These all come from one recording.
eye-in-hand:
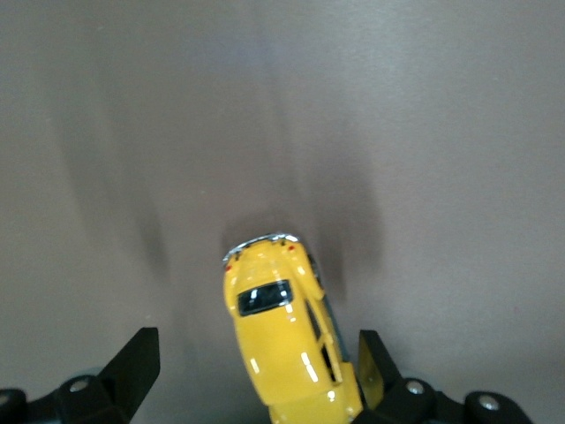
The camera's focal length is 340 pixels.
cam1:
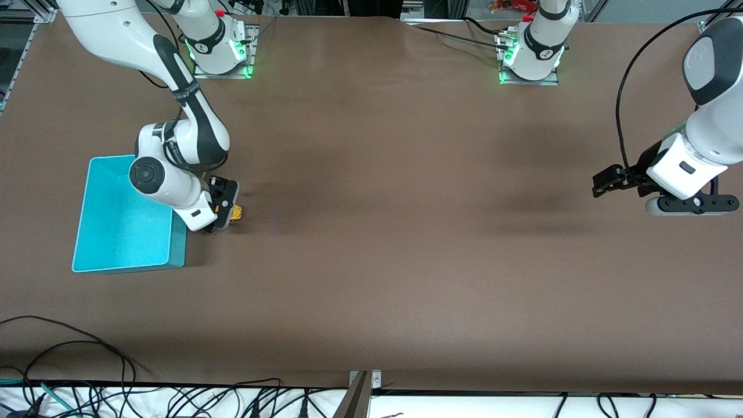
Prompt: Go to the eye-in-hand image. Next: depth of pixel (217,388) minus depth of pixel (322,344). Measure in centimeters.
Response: 4.0

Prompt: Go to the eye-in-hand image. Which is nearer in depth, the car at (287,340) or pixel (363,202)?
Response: car at (287,340)

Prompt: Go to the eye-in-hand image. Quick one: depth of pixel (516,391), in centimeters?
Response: 17.4

